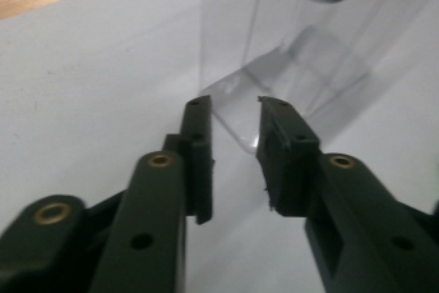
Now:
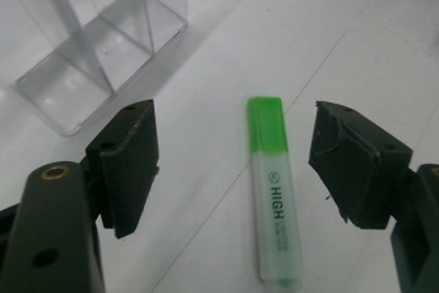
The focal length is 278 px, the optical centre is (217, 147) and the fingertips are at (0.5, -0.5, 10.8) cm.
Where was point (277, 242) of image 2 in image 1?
out of view
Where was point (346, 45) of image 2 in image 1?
out of view
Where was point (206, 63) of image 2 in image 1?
[392, 111]
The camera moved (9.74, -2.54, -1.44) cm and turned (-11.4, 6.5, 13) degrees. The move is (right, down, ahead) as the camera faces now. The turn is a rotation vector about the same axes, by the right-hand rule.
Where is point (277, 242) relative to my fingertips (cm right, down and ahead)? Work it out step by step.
Same point in image 1: out of view, so can't triangulate
Depth by eye ≈ 16.1 cm
Right of the camera = (x - centre x) · depth / focal length = (277 - 217) · 16.1 / 278 = 3.5 cm
Down from the camera = (y - centre y) · depth / focal length = (242 - 147) · 16.1 / 278 = 5.5 cm
Offset = (right, down, depth) - fingertips = (3.5, 5.5, 16.1) - (0.5, -0.5, 10.8) = (3.0, 6.0, 5.3) cm
Is that point where the fingertips would close? no
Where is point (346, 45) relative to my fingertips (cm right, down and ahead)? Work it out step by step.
Same point in image 1: out of view, so can't triangulate
Depth by eye ≈ 22.9 cm
Right of the camera ≈ 10.8 cm
Down from the camera ≈ -8.5 cm
Offset = (right, down, depth) - fingertips = (10.8, -8.5, 22.9) - (0.5, -0.5, 10.8) = (10.3, -8.0, 12.1) cm
Is that point where the fingertips would close? no
